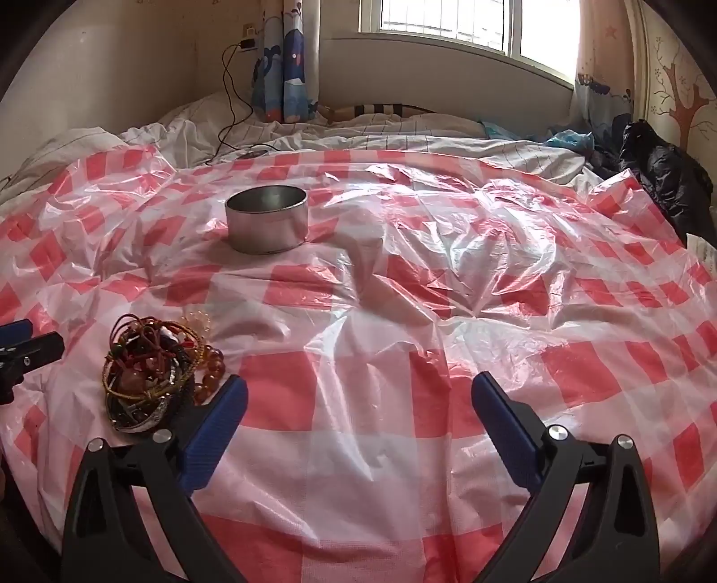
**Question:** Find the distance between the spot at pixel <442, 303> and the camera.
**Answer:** About 22.0 centimetres.

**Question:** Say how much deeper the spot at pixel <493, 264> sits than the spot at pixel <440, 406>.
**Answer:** About 11.6 centimetres.

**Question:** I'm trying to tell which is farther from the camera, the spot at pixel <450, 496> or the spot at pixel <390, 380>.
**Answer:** The spot at pixel <390, 380>.

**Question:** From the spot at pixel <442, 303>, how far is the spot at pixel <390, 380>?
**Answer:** About 9.3 centimetres.

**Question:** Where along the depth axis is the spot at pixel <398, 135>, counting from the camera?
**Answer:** About 68.3 centimetres.

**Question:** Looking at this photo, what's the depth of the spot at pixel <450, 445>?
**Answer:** About 12.6 centimetres.

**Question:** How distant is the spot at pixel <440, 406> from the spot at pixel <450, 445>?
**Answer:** About 2.5 centimetres.

